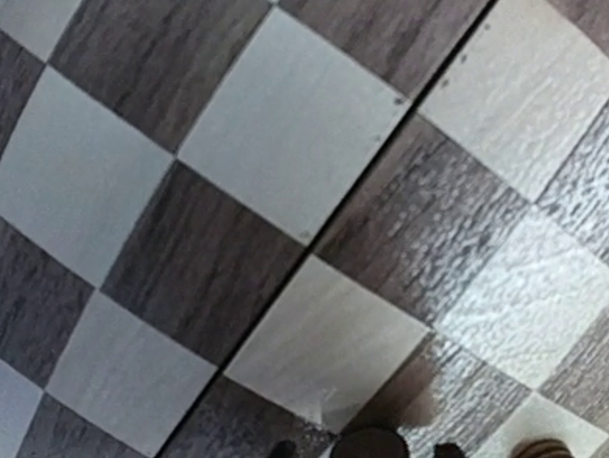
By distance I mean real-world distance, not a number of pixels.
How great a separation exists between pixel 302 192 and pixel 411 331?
1.33 inches

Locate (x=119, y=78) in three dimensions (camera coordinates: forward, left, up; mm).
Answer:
(85, 33, 25)

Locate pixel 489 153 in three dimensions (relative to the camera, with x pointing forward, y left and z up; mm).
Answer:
(87, -32, 13)

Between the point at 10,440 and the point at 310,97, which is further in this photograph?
the point at 10,440

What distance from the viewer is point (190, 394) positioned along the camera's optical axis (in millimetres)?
102

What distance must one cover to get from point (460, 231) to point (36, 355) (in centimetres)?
9.0

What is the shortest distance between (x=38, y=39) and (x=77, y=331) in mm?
56

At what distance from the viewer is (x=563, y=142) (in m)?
0.086

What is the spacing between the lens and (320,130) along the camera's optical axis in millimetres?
87

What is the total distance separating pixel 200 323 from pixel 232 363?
0.034 ft

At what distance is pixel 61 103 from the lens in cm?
8.7

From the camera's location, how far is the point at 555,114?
0.279ft

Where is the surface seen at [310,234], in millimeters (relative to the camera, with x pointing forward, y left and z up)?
(92, -1, -1)

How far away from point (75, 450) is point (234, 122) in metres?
0.084

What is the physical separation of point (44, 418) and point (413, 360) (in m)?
0.083

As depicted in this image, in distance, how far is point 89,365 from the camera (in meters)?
0.101

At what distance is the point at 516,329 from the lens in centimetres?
9.8

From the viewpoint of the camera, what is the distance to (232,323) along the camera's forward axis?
9.7 centimetres

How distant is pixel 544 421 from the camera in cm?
10.5

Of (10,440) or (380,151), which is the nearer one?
(380,151)
